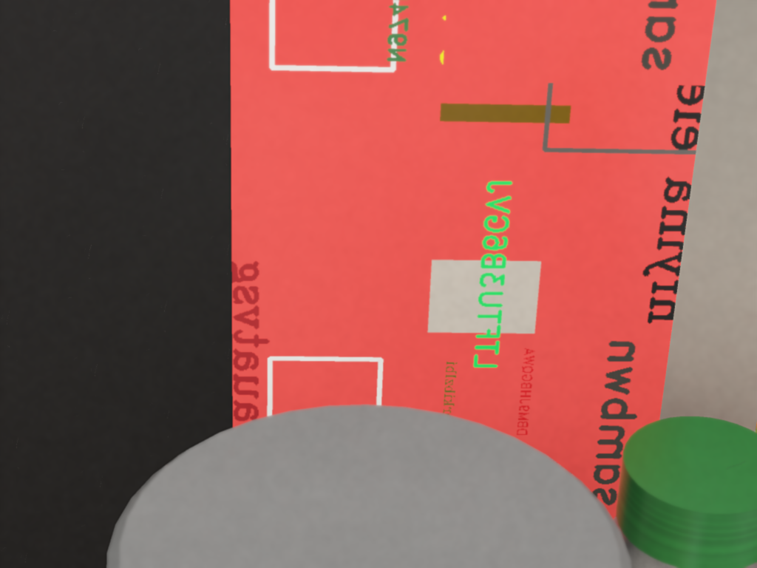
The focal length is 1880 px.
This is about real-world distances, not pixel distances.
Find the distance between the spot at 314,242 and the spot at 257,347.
Approx. 3.0 centimeters.
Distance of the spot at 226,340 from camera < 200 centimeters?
Yep.
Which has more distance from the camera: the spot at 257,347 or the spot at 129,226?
The spot at 129,226.
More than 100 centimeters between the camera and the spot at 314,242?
Nope.
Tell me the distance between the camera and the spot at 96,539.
Approx. 106.2 centimeters.
